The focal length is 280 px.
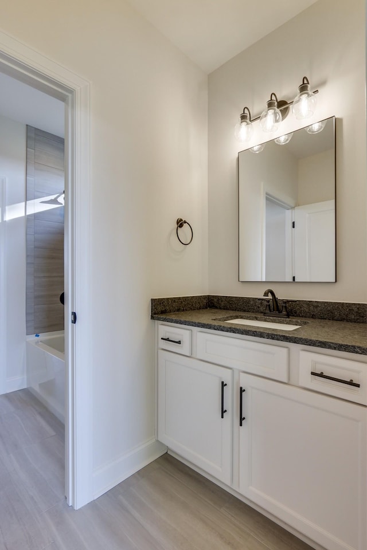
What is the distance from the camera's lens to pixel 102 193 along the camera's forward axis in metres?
1.51

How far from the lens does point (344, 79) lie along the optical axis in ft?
5.00

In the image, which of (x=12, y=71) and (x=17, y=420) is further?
(x=17, y=420)

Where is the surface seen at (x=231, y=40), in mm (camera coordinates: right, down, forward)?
(335, -1638, 1927)

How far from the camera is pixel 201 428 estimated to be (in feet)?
4.91

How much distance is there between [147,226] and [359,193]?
47.7 inches

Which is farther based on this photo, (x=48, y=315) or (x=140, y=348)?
(x=48, y=315)

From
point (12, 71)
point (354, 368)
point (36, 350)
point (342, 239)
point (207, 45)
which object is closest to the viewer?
point (354, 368)

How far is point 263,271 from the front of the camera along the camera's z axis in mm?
1885

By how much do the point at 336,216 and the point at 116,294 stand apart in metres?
1.33

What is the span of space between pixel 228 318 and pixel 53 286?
2.21m

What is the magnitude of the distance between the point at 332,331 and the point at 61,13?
78.1 inches

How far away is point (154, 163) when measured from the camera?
5.91 ft

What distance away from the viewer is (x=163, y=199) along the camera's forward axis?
1860mm

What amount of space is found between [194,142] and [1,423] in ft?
8.72

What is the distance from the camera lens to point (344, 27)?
1.53m

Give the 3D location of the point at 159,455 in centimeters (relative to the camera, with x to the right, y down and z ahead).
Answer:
(-15, 117, 179)

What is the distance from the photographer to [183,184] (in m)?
2.03

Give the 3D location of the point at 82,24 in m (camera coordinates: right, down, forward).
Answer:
(-0.52, -1.30, 1.43)

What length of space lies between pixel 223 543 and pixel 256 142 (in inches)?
88.1

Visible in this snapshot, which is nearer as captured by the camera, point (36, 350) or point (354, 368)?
point (354, 368)

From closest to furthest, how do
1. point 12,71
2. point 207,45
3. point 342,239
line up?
point 12,71 < point 342,239 < point 207,45

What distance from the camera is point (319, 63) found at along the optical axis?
162 cm
